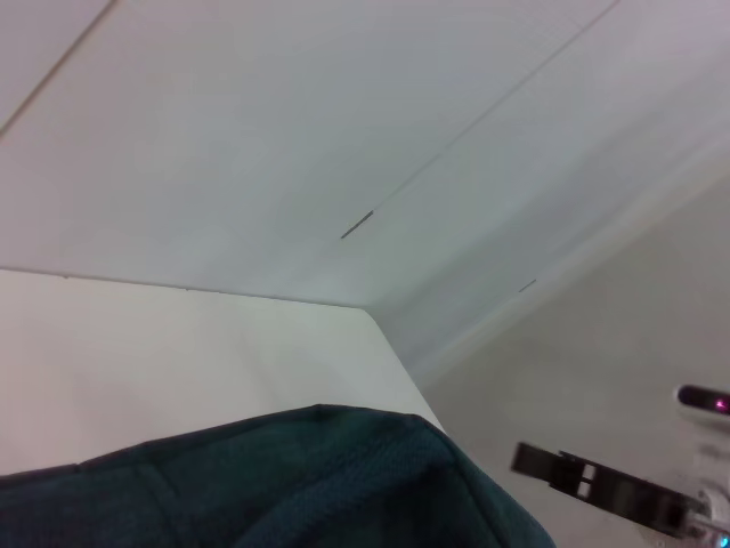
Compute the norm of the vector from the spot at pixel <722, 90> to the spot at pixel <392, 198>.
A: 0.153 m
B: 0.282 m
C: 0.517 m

C

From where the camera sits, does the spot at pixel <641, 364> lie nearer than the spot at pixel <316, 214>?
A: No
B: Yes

A

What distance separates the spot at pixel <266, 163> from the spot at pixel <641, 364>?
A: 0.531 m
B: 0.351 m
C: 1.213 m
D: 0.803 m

C

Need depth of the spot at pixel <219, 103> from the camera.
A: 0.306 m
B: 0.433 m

B

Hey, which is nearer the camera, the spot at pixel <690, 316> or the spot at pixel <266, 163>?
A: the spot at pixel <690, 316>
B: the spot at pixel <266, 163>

B

